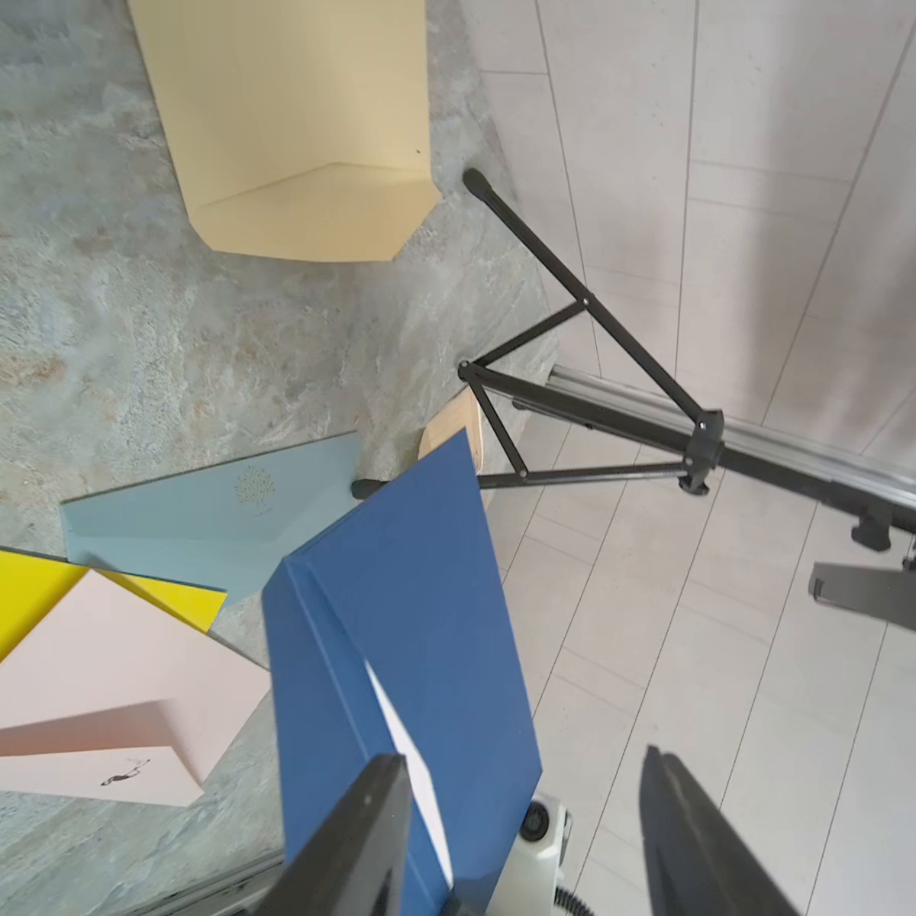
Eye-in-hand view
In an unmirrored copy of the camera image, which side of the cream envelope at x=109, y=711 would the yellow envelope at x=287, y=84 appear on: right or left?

right

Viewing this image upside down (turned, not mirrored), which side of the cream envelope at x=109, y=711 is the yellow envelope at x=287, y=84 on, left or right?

left

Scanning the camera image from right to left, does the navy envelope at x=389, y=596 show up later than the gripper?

yes

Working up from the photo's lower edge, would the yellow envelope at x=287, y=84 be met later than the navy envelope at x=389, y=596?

yes

